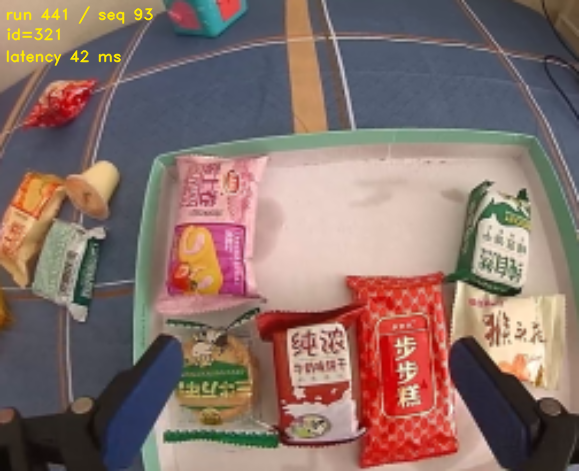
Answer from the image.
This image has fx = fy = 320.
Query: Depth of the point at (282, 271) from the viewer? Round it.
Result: The distance from the camera to the point at (282, 271) is 8 in.
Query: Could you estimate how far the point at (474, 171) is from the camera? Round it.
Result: The image puts the point at (474, 171) at a depth of 8 in.
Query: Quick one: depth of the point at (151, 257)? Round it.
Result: The distance from the camera to the point at (151, 257) is 8 in.
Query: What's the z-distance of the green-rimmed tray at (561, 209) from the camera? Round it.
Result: In this image, the depth of the green-rimmed tray at (561, 209) is roughly 7 in.
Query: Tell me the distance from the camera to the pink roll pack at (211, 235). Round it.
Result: The depth of the pink roll pack at (211, 235) is 7 in.
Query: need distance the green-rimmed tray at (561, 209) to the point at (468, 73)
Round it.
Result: A straight line from the green-rimmed tray at (561, 209) to the point at (468, 73) would be 6 in long.
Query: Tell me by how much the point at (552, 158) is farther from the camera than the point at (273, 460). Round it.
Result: The front-to-back separation from the point at (273, 460) back to the point at (552, 158) is 2 in.
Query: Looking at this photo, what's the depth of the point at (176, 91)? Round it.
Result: As far as I can tell, the point at (176, 91) is 11 in from the camera.
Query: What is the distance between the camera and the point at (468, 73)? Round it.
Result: The point at (468, 73) sits 10 in from the camera.
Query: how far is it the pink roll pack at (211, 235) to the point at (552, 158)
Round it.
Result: The point at (552, 158) lies at a distance from the pink roll pack at (211, 235) of about 11 in.
